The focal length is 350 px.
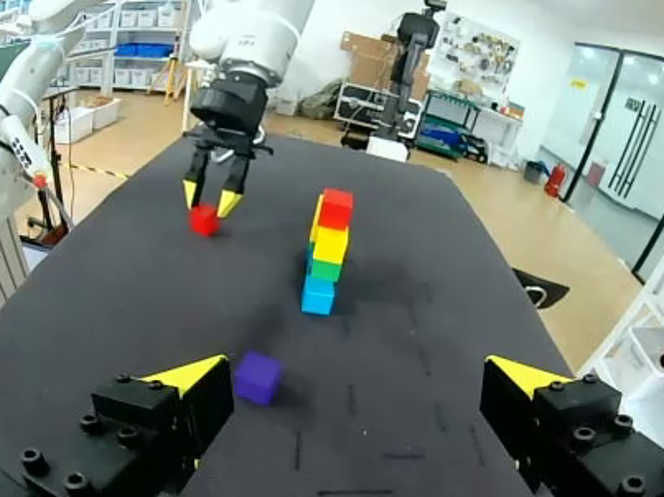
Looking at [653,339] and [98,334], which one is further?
[653,339]

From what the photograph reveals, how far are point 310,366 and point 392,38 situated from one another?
14.019 feet

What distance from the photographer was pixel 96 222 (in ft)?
1.35

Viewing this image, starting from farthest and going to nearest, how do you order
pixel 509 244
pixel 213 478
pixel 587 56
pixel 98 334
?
pixel 587 56 → pixel 509 244 → pixel 98 334 → pixel 213 478

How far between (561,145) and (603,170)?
3.119 ft

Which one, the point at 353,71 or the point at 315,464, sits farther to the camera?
the point at 353,71

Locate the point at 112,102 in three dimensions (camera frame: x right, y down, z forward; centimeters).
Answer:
(-245.3, -155.3, 303.0)

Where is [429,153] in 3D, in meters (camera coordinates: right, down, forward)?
(1.171, -1.162, 4.032)

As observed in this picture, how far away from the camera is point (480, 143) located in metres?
4.19

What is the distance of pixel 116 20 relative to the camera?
3.53 metres

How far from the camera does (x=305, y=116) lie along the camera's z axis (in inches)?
169.84

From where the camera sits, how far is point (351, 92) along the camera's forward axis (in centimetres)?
389.3

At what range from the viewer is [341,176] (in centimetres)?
70.8

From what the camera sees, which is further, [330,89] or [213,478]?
[330,89]

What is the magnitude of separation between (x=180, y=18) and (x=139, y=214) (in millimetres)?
4754

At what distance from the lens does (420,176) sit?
82.1 centimetres

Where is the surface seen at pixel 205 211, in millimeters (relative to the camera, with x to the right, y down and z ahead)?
(-171, -48, 444)

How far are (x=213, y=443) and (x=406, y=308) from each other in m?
0.26

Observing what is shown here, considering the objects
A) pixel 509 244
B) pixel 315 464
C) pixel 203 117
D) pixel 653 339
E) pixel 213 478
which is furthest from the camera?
pixel 509 244

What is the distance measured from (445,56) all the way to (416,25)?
2.06m

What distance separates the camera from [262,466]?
0.22 metres

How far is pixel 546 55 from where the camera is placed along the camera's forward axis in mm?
3684
